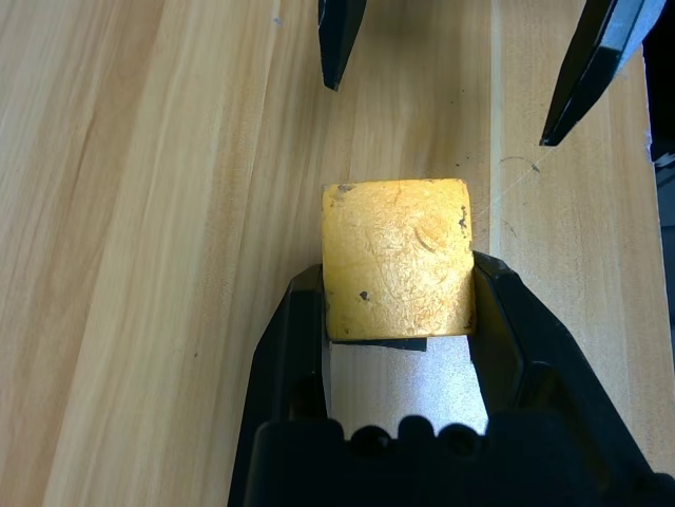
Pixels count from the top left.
- Looking at this photo, what's the depth of pixel (417,387)?
A) 22 centimeters B) 11 centimeters
- A) 22 centimeters
- Depth to pixel (258,374), please.
A) 13 centimeters B) 5 centimeters C) 3 centimeters D) 9 centimeters
- D) 9 centimeters
- Camera-to-pixel (320,183) range?
A) 25 centimeters B) 16 centimeters C) 10 centimeters D) 6 centimeters
- A) 25 centimeters
- checking depth order, pixel (504,54) or the yellow block at (398,260) nearer the camera?
A) pixel (504,54) B) the yellow block at (398,260)
- B) the yellow block at (398,260)
- How far off is pixel (307,254) from whoever took this picture?
A) 39 centimeters B) 24 centimeters
- B) 24 centimeters
- Please report the distance between the lens and pixel (137,202).
A) 14 centimeters B) 45 centimeters C) 25 centimeters
- C) 25 centimeters
- What's the z-distance of pixel (484,165) from the camera?
A) 35 centimeters B) 24 centimeters C) 51 centimeters
- B) 24 centimeters
